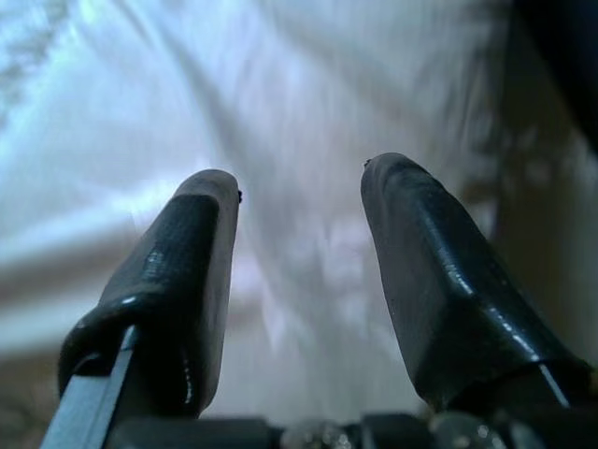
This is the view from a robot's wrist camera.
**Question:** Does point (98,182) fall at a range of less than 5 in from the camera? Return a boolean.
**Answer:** false

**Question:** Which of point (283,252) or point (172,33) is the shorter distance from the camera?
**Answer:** Pretty sure it's point (283,252).

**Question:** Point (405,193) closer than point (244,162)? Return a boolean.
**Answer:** true

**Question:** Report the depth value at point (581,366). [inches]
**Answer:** Close to 2.4 in.

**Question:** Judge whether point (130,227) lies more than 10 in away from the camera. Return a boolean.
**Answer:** false

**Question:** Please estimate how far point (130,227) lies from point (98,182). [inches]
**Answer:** approx 1.9 in

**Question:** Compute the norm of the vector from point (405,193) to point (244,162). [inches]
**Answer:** It's about 6.5 in.

